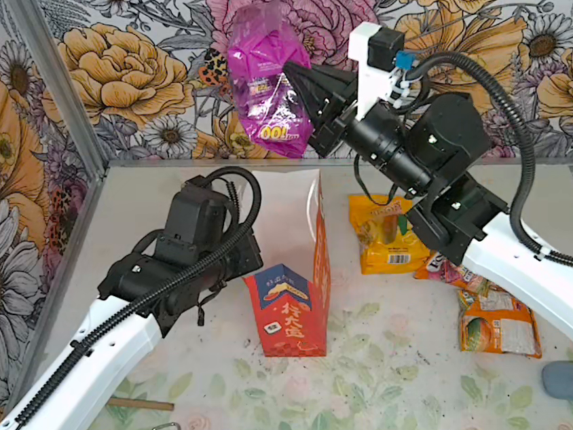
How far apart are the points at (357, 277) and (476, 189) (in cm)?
52.0
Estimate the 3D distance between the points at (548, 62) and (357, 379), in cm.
74.9
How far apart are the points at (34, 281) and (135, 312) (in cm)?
64.4
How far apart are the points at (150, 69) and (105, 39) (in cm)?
10.1
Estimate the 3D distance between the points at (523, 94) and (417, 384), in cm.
66.3
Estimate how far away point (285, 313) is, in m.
0.83
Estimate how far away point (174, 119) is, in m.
1.18
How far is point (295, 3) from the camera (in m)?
0.97
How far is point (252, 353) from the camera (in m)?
0.93
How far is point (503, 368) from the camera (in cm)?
91.8
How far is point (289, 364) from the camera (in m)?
0.92
